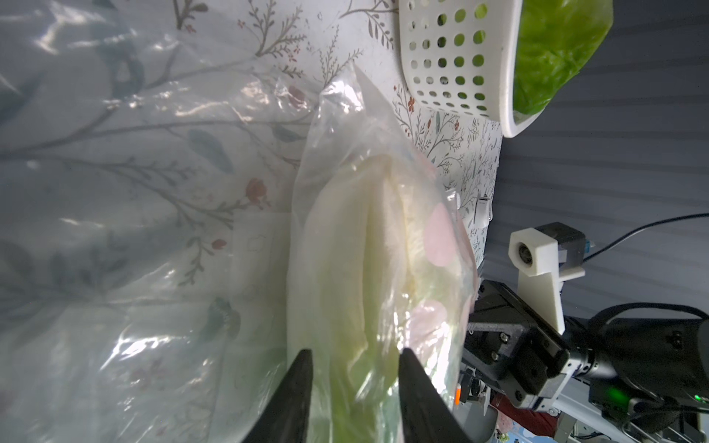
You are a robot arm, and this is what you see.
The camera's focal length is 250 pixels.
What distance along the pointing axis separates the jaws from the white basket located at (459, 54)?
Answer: roughly 5.0 in
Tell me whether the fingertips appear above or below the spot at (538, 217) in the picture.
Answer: below
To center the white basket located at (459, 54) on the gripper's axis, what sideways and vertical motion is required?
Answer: right by 2.7 in, then up by 4.2 in
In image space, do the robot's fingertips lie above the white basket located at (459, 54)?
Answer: no
